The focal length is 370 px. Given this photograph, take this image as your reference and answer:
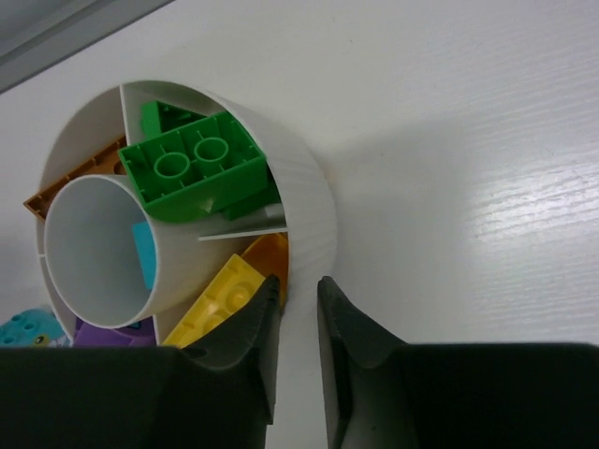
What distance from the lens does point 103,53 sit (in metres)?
0.29

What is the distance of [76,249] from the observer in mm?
165

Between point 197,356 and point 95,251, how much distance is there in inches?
4.98

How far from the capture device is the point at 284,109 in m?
0.24

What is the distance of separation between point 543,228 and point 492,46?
10.1cm

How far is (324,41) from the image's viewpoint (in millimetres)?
228

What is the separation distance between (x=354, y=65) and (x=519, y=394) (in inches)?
8.71

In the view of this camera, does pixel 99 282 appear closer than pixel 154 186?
No

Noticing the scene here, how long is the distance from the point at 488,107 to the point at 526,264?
8.8 centimetres

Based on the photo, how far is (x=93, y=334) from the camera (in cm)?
18.1

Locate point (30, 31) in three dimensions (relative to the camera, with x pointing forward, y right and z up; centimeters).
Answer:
(34.9, -25.6, 18.3)

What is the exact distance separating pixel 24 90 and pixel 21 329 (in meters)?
0.21

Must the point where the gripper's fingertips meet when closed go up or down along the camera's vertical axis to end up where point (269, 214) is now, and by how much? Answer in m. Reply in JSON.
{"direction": "up", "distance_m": 0.028}

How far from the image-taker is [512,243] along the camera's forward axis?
0.20m

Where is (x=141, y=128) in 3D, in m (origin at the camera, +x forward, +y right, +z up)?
(0.165, -0.071, 0.043)

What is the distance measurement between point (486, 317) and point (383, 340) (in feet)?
0.50

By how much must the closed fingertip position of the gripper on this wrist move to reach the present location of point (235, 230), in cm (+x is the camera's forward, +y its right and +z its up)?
(1.8, -2.7, 2.0)

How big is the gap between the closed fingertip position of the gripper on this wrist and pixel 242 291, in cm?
2.9

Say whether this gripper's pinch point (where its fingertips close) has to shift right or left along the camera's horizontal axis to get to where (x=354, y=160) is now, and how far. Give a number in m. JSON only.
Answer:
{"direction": "right", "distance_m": 0.035}

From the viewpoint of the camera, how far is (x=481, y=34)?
0.644ft

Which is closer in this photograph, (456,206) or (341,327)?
(341,327)

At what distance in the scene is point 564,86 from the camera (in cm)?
18.4

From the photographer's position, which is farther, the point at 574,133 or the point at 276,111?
the point at 276,111

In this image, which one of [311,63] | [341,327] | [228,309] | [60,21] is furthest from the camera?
[60,21]

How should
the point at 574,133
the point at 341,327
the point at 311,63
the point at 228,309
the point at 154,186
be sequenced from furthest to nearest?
the point at 311,63, the point at 574,133, the point at 228,309, the point at 154,186, the point at 341,327

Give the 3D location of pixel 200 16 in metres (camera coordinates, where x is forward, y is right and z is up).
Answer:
(0.259, -0.070, 0.147)

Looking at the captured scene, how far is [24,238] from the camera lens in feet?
1.13
